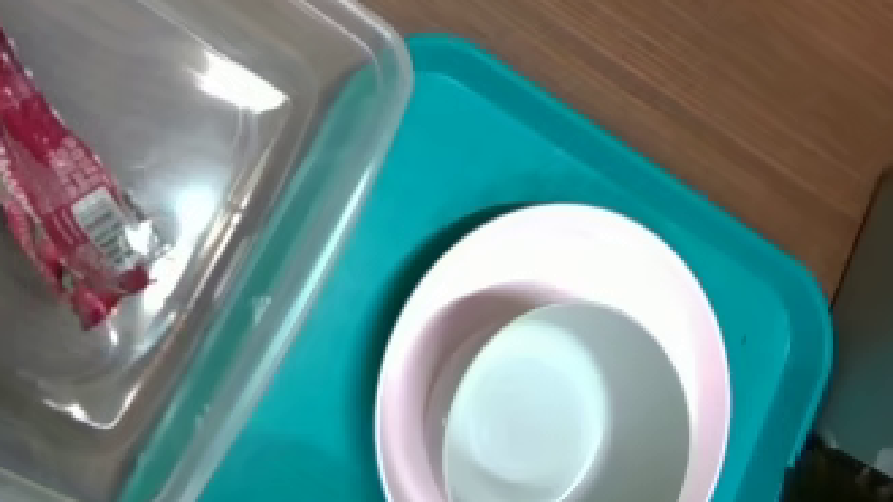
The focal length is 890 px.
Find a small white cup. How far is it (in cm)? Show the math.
Pixel: (568, 438)
Endpoints: (441, 447), (688, 447)
Apparent size = 688 - 441 = 247 px
Actual size ~ 11.5 cm
Depth = focal length * actual size / apparent size = 890 * 11.5 / 247 = 41.4 cm
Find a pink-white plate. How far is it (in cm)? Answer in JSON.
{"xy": [557, 253], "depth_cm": 41.6}
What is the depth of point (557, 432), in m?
0.418
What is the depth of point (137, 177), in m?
0.362
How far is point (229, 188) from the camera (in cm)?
37.5
